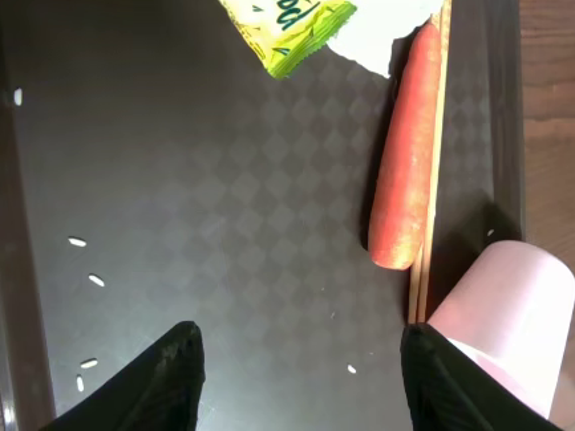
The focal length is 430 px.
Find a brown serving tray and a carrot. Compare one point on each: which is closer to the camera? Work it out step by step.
Brown serving tray: pixel (174, 158), depth: about 19.1 cm
Carrot: pixel (401, 198), depth: about 22.9 cm
Depths: 19.1 < 22.9
Closer: brown serving tray
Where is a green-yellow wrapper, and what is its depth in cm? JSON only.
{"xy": [290, 11], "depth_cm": 20.8}
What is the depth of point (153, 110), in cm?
18.6
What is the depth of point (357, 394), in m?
0.25
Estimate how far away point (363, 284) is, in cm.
24.6
